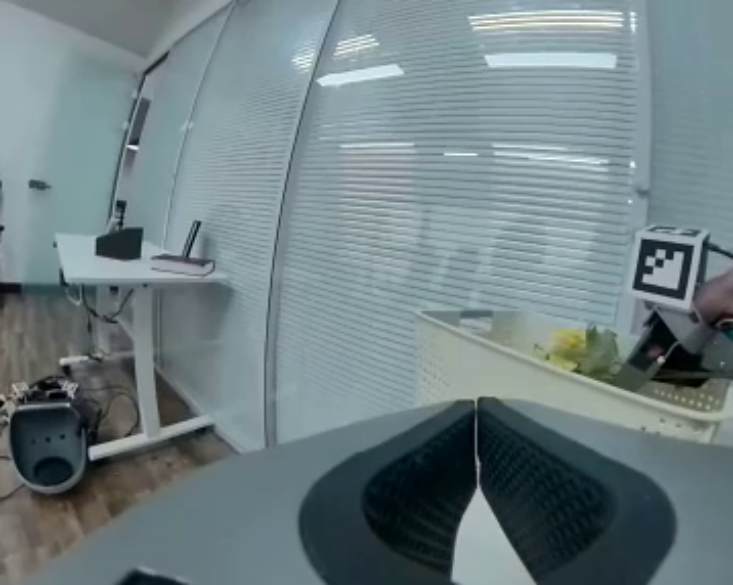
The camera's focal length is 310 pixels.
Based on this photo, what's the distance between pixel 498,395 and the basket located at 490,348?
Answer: approx. 4.5 centimetres
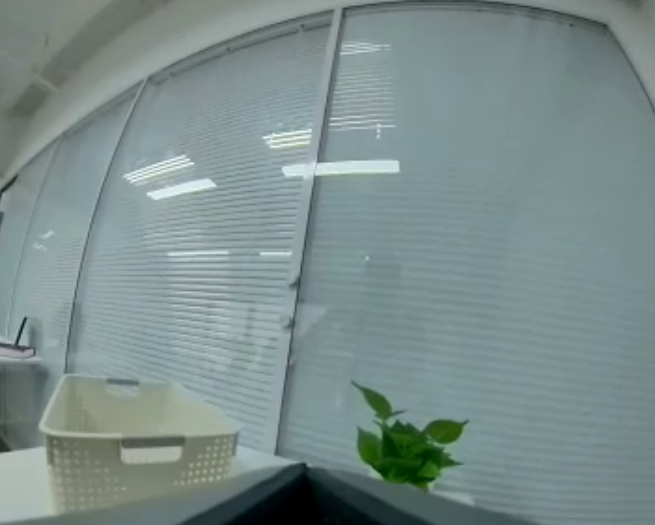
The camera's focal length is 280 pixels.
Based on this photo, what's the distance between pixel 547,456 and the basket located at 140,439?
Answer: approx. 74.1 centimetres
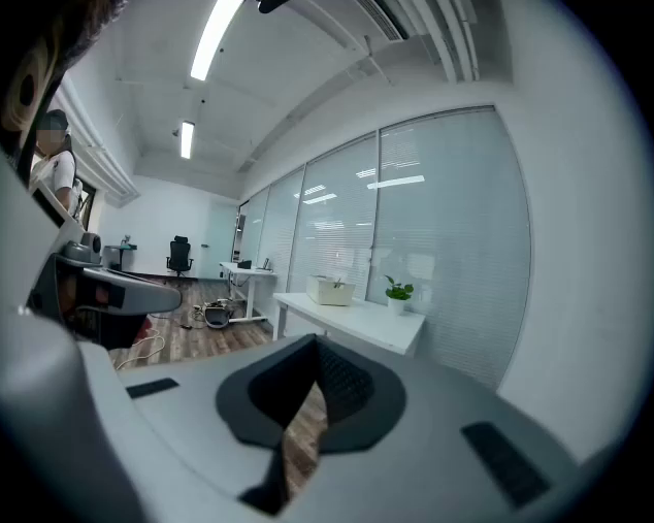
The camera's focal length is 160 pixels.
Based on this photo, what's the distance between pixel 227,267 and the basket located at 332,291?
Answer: approx. 176.1 centimetres
